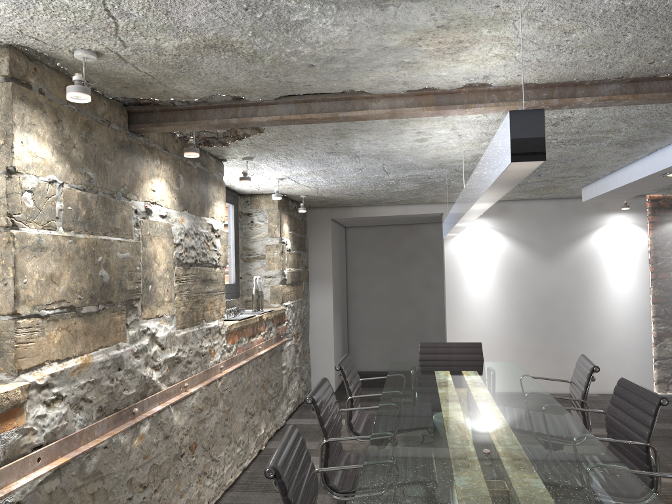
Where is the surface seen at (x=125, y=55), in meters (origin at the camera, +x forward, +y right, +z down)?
(1.97, -0.72, -0.67)

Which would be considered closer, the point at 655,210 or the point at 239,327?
the point at 239,327

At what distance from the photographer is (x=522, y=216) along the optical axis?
6504 millimetres

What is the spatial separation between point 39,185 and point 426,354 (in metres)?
3.17

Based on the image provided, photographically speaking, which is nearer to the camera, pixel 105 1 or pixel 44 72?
pixel 105 1

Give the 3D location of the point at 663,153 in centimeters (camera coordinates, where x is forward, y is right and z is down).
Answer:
(375, 211, -63)

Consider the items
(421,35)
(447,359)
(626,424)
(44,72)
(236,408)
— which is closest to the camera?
(421,35)

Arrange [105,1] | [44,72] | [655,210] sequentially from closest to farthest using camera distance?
1. [105,1]
2. [44,72]
3. [655,210]

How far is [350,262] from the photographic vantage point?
812 centimetres

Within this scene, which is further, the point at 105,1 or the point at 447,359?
the point at 447,359

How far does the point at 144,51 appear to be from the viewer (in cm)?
194

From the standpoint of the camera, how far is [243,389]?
414cm

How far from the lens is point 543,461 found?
208cm

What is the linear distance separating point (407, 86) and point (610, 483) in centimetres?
161

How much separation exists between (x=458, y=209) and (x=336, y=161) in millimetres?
1379

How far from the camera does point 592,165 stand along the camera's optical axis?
434cm

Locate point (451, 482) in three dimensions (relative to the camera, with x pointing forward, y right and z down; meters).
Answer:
(1.89, 0.38, 0.75)

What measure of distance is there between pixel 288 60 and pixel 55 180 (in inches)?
36.1

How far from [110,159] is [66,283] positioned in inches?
23.7

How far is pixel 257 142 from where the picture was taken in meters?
3.33

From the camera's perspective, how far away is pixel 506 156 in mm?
1295

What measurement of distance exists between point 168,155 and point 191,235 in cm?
47

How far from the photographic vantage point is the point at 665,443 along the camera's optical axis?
14.9 ft
